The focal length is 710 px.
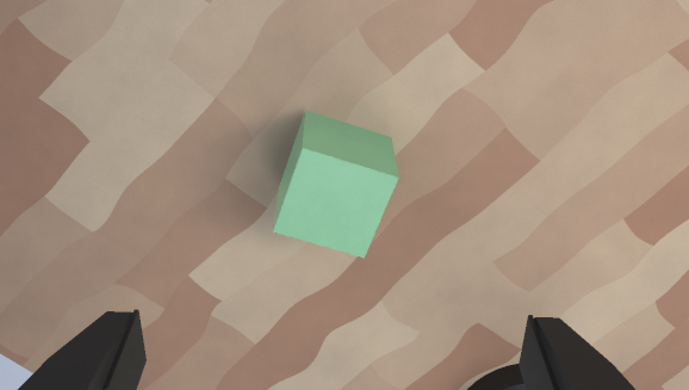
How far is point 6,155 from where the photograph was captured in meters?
0.361

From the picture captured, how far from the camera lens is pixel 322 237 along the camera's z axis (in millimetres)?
332

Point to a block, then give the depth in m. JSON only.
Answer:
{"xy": [335, 185], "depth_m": 0.319}

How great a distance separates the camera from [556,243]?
0.390 meters

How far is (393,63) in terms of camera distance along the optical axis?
1.115 ft

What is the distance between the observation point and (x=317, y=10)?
0.327 meters
